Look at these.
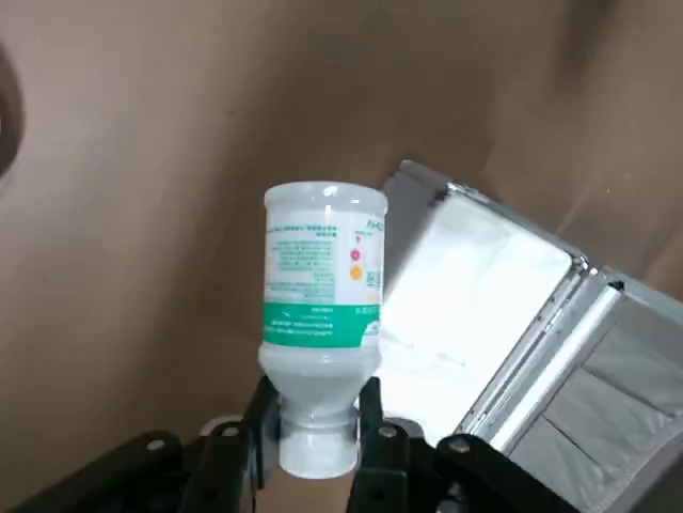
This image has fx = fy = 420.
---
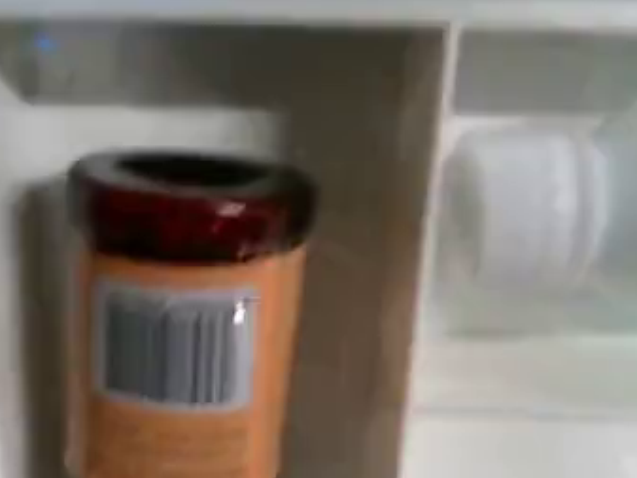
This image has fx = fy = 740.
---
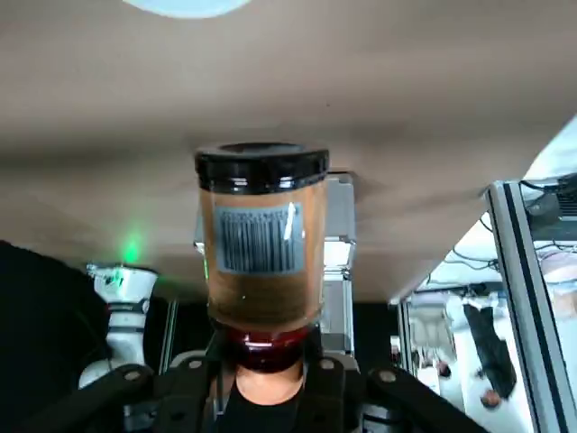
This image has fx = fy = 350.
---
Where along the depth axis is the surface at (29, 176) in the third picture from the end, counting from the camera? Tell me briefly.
The depth is 340 millimeters.
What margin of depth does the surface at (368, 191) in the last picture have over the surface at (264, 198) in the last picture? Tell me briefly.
That's about 522 millimeters.
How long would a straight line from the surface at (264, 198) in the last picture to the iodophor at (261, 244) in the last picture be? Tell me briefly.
Approximately 14 millimeters.
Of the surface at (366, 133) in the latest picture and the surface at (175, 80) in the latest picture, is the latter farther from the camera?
no
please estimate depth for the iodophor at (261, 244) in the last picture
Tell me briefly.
Depth: 104 millimeters.
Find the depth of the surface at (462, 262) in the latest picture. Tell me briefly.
I'd estimate 1029 millimeters.
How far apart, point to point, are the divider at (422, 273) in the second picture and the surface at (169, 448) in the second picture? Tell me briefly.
Best guess: 55 millimeters.
